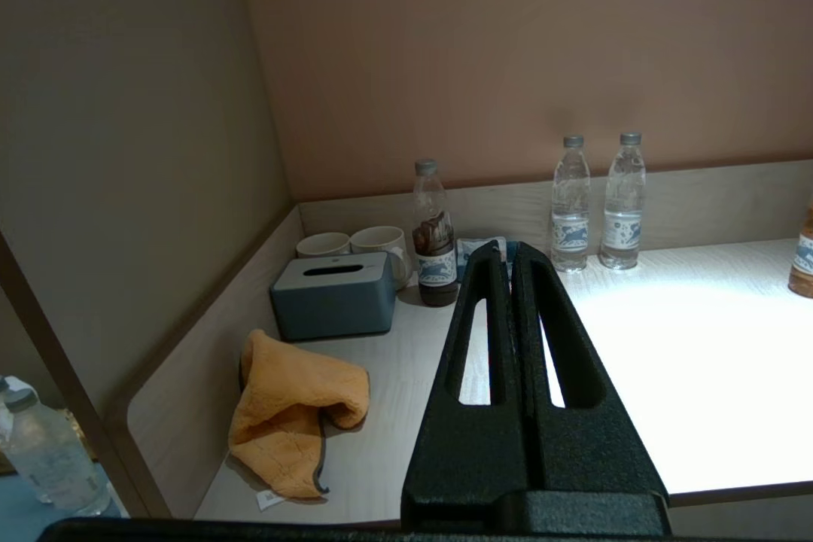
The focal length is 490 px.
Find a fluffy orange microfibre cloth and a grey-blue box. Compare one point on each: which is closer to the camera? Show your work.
Fluffy orange microfibre cloth: at (302, 386), depth: about 52.5 cm
Grey-blue box: at (332, 292), depth: about 69.1 cm
Depths: 52.5 < 69.1
Closer: fluffy orange microfibre cloth
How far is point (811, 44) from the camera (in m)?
0.785
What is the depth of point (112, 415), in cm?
38.8
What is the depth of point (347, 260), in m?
0.757
